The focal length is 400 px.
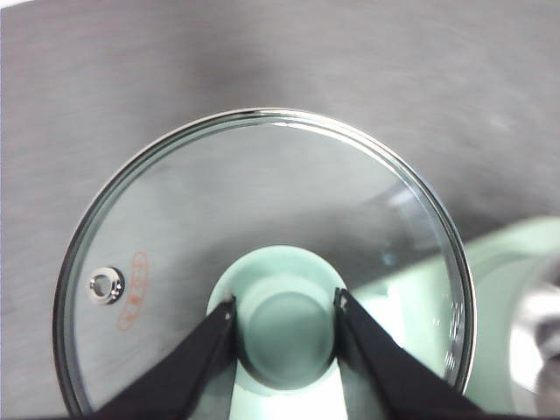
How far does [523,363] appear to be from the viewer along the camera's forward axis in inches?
9.00

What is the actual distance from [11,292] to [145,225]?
0.412 ft

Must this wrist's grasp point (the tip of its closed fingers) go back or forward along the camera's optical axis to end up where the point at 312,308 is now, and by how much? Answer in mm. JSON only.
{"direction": "back", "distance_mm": 23}

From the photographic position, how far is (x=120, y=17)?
0.406 m

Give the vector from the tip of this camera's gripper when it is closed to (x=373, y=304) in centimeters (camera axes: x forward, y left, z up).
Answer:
(14.9, -5.8, -3.5)

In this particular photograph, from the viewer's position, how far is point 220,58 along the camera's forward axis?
15.90 inches

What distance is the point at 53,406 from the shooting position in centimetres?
33.0

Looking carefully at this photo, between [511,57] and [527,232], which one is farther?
[511,57]

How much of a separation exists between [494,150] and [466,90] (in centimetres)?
6.9

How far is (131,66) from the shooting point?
1.299 ft

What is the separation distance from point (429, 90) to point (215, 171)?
23.3cm

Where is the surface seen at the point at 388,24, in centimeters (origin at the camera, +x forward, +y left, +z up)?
(42.4, -10.9, 19.8)

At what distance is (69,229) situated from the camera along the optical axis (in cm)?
35.9

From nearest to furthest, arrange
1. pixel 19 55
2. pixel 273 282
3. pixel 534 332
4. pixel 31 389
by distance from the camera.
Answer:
pixel 273 282, pixel 534 332, pixel 31 389, pixel 19 55

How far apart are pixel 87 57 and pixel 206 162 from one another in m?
0.160

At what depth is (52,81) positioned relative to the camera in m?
0.387

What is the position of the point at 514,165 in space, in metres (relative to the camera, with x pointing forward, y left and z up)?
(0.398, -0.227, 0.044)

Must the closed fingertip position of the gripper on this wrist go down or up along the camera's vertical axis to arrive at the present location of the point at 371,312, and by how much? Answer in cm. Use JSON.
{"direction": "down", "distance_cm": 4.0}

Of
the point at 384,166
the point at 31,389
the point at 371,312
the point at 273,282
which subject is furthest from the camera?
the point at 31,389

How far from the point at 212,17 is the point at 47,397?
1.261ft

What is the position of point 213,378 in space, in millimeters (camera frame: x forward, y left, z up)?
(90, 16, -38)

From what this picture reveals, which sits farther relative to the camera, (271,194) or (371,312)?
(271,194)

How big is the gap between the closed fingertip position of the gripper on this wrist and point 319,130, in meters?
0.083

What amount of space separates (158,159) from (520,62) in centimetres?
41.9

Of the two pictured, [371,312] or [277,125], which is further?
[371,312]

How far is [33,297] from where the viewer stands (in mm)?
346

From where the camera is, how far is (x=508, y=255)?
317 mm
